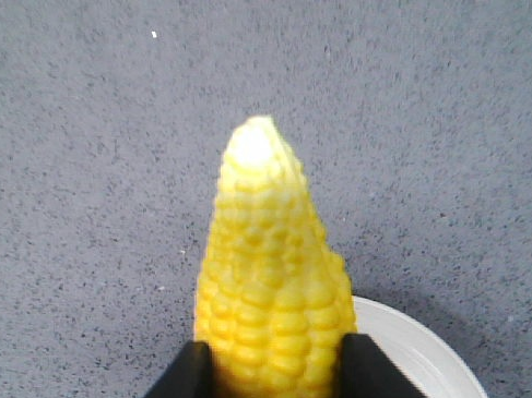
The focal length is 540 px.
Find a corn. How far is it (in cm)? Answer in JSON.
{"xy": [275, 305], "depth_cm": 10.7}
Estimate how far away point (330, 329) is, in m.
0.109
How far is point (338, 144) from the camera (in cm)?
39.3
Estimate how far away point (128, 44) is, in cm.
43.0
